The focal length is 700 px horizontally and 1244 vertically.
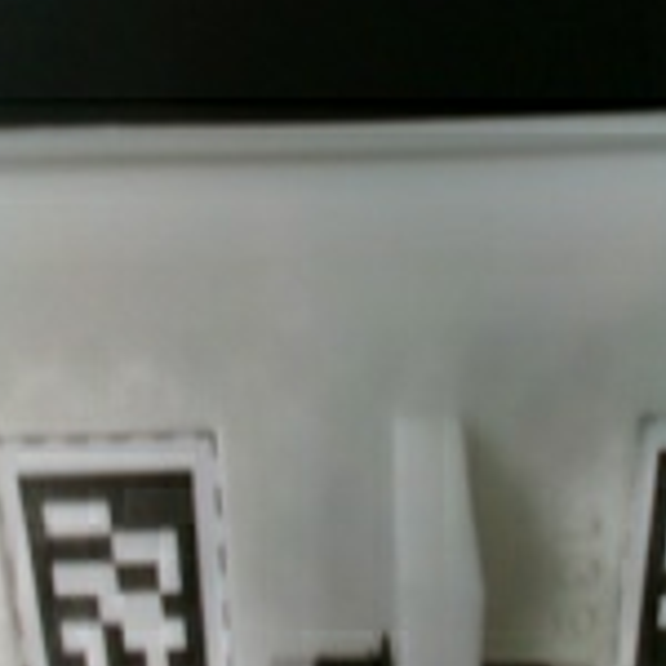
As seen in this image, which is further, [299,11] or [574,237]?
[299,11]

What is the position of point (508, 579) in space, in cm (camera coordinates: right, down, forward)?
(2.0, 1.6, 8.0)

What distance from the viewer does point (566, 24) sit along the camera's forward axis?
0.121m

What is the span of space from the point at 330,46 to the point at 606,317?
0.065 metres

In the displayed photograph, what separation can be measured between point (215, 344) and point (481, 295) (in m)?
0.028

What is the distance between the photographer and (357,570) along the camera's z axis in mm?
81

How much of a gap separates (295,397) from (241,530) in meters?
0.011

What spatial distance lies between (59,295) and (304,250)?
25mm

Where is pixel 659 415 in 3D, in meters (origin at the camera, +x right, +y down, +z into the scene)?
(0.036, 0.005, 0.075)

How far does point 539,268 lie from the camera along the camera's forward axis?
0.072 m

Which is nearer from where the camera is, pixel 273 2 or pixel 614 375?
pixel 614 375

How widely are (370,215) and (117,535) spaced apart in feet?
0.116

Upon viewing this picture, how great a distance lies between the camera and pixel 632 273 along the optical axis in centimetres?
7.2

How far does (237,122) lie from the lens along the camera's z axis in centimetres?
12.8

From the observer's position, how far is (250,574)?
0.082 metres

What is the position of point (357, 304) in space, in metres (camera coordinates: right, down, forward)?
(0.003, -0.002, 0.074)

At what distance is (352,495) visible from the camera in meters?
0.079

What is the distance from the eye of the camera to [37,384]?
0.253 feet

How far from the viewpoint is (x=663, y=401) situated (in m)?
0.075

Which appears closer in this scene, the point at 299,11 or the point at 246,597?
the point at 246,597
